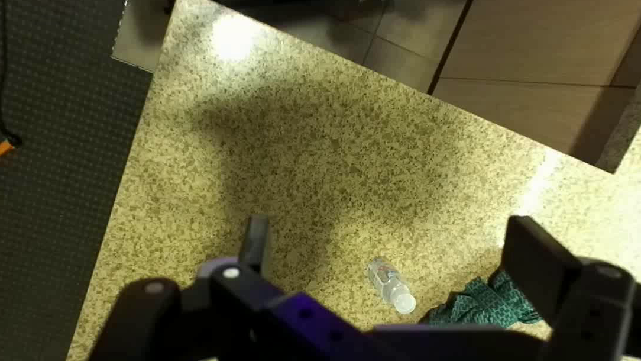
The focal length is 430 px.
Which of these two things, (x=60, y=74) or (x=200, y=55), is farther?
(x=60, y=74)

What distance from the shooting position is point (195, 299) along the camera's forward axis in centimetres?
11.1

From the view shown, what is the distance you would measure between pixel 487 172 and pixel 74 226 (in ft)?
4.229

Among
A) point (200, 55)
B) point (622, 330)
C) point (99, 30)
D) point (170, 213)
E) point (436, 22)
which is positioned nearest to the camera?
point (622, 330)

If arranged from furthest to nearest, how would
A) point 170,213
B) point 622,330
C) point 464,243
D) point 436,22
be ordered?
1. point 436,22
2. point 464,243
3. point 170,213
4. point 622,330

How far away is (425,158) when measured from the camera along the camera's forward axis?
21.72 inches

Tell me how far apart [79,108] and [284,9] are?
2.282 ft

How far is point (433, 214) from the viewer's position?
57.2cm

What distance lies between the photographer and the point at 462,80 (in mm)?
1271

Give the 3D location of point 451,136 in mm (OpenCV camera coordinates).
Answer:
(164, -55, 551)

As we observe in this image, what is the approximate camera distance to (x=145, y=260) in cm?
51.8

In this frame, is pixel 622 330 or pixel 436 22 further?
pixel 436 22

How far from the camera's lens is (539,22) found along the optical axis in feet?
3.249

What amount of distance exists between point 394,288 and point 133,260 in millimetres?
312

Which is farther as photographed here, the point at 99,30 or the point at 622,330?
the point at 99,30

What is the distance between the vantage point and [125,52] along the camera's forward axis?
1296 millimetres

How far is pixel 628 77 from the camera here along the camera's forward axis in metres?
0.663

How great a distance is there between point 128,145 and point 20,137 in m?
0.301

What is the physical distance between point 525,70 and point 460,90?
0.974ft

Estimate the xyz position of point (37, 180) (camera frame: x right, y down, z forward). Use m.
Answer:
(-0.870, -0.001, 1.311)

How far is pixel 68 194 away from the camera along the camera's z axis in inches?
52.78

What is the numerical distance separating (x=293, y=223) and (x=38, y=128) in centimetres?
112.0

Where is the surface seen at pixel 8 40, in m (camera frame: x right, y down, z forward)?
(-0.884, -0.396, 1.216)
